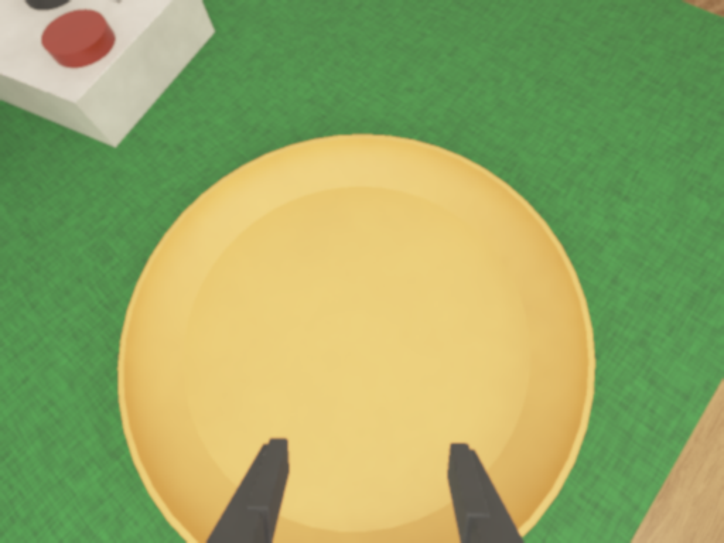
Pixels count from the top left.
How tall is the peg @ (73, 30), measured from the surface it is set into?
1.2 centimetres
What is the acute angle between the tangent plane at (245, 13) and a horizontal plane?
0 degrees
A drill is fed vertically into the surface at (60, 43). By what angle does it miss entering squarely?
0 degrees
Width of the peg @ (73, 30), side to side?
5.0 centimetres
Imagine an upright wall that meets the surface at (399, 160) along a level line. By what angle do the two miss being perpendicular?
50 degrees
